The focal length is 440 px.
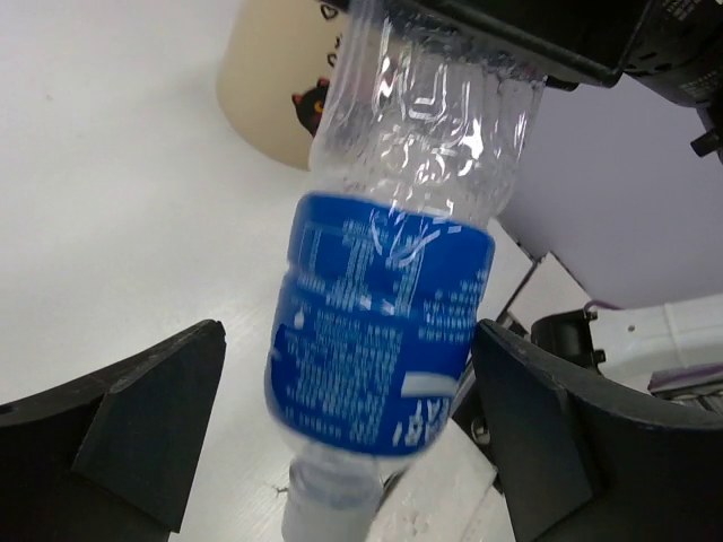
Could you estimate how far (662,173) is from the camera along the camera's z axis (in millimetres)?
606

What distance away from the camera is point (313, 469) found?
12.6cm

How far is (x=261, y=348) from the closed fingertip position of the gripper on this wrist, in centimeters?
29.8

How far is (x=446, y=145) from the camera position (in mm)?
125

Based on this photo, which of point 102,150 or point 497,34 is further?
point 102,150

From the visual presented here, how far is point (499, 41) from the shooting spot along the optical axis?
11.6 centimetres

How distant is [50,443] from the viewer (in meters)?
0.068

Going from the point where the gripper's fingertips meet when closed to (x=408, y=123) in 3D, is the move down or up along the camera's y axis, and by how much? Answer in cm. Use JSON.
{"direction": "up", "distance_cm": 5.9}

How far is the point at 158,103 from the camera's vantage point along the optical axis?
49.3 cm

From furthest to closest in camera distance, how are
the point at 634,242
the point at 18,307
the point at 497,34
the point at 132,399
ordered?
the point at 634,242 → the point at 18,307 → the point at 497,34 → the point at 132,399

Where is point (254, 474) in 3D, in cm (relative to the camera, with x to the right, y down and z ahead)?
(-9.4, 16.8, 37.4)

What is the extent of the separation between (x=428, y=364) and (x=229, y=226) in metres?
0.392

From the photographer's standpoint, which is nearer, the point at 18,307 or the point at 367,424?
the point at 367,424

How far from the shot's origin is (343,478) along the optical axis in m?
0.126

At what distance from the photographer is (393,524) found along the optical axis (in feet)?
1.356

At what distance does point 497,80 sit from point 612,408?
0.093 meters

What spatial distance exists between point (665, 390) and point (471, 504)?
0.418m

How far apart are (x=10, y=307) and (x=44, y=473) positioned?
35.2 centimetres

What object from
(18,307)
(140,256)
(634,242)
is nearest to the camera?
(18,307)

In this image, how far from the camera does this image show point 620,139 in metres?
0.613

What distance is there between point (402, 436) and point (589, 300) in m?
0.731

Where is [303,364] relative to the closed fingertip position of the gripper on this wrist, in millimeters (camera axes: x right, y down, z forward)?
(-11, 7, -29)

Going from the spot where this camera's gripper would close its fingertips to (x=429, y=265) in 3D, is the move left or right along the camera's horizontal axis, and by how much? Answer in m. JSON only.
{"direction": "right", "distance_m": 0.023}

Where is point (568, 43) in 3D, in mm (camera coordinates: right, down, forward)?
(58, -67, 125)

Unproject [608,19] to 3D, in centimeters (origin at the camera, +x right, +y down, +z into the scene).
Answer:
(7.0, -7.4, 12.5)

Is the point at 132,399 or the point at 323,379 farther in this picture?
the point at 323,379

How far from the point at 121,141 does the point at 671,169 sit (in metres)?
0.686
